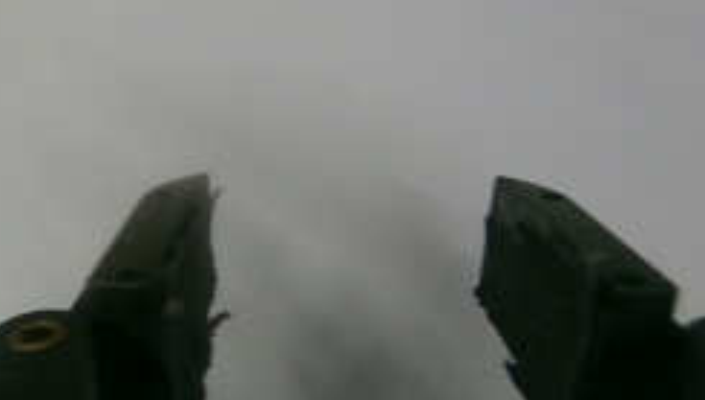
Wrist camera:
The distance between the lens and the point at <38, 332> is 0.066 metres.
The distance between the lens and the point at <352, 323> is 0.141 metres.
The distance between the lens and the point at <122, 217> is 0.149 metres.
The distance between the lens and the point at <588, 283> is 0.075 metres.
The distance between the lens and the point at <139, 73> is 0.171 metres.
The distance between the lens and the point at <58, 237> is 0.145 metres.
